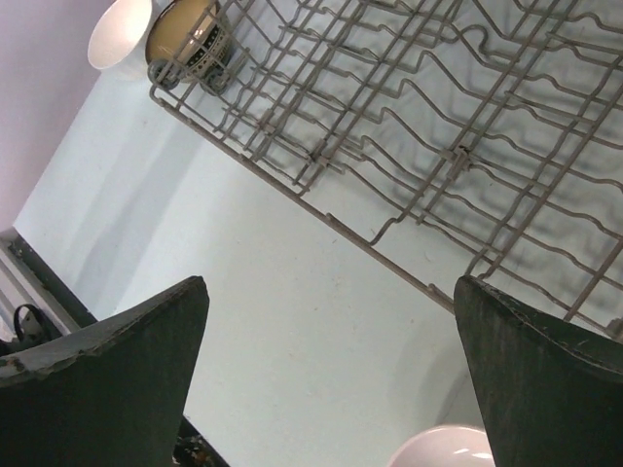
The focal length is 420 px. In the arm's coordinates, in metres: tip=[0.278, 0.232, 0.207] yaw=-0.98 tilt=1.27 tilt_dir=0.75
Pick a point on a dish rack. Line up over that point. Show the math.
Dish rack: pixel (500, 135)
Where the gripper would land: (451, 336)
Gap right in the image ≈ 0.057 m
Gap up in the image ≈ 0.150 m
Image right, in the arm's axes = (cos(yaw), sin(yaw)) = (cos(-0.98), sin(-0.98)) = (0.557, -0.830)
Image up, in the arm's axes = (-sin(yaw), cos(yaw)) = (0.830, 0.557)
Move = gap right × image right + gap up × image up = 0.057 × (0.557, -0.830) + 0.150 × (0.830, 0.557) = (0.156, 0.036) m
Target = tip + move = (0.278, 0.232) + (0.156, 0.036) = (0.434, 0.268) m
Distance to move = √(0.156² + 0.036²) = 0.160 m
Lined up before the move (within 0.02 m)? 0.160 ≥ 0.02, so no
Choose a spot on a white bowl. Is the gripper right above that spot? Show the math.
White bowl: pixel (449, 447)
Where the gripper would land: (451, 336)
Gap right in the image ≈ -0.003 m
Gap up in the image ≈ -0.073 m
Image right, in the arm's axes = (cos(yaw), sin(yaw)) = (cos(-0.98), sin(-0.98)) = (0.557, -0.830)
Image up, in the arm's axes = (-sin(yaw), cos(yaw)) = (0.830, 0.557)
Move = gap right × image right + gap up × image up = -0.003 × (0.557, -0.830) + (-0.073) × (0.830, 0.557) = (-0.062, -0.038) m
Target = tip + move = (0.278, 0.232) + (-0.062, -0.038) = (0.216, 0.194) m
Distance to move = √((-0.062)² + (-0.038)²) = 0.073 m
Lined up (within 0.02 m)? 0.073 ≥ 0.02, so no
